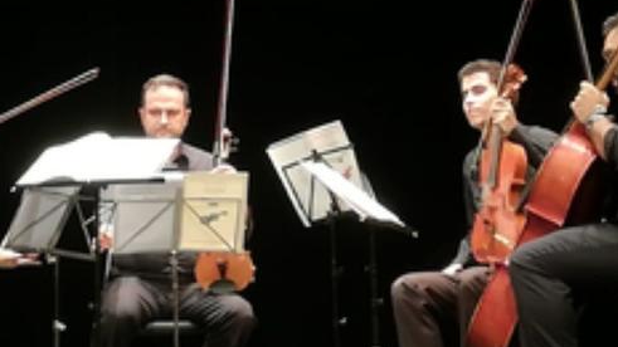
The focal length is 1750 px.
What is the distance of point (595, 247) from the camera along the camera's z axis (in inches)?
186

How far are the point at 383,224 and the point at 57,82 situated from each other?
6.93 ft

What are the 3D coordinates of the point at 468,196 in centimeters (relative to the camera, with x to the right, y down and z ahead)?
(53, 8, 584)

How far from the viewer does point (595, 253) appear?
4.71 m

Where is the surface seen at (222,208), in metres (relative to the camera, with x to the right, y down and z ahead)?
(-0.27, 0.11, 5.51)

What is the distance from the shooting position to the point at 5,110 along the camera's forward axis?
696 centimetres

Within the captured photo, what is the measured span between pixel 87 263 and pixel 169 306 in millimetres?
1055

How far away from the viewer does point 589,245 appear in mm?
4729

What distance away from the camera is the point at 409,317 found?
225 inches

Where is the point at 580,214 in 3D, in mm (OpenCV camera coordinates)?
(755, 113, 4912)

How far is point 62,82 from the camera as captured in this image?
7.01m

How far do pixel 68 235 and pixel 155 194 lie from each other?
1.71m

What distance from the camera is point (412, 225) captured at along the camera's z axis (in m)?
6.99

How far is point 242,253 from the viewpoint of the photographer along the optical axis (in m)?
5.81

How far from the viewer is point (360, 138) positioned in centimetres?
704

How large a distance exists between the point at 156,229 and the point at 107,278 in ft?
2.10

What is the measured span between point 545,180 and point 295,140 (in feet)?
3.38
